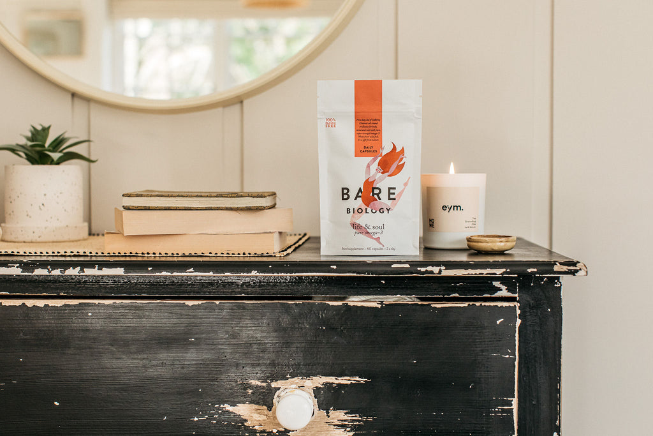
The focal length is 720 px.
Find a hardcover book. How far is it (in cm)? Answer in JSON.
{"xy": [194, 243], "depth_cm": 84.1}
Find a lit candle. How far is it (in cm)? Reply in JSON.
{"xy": [452, 209], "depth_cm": 89.0}
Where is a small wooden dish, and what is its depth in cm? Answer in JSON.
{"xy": [491, 243], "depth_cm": 83.4}
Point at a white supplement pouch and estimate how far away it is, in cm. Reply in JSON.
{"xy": [370, 165], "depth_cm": 83.0}
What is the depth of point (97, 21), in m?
1.08
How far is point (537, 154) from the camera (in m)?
1.08
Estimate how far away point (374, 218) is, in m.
0.83
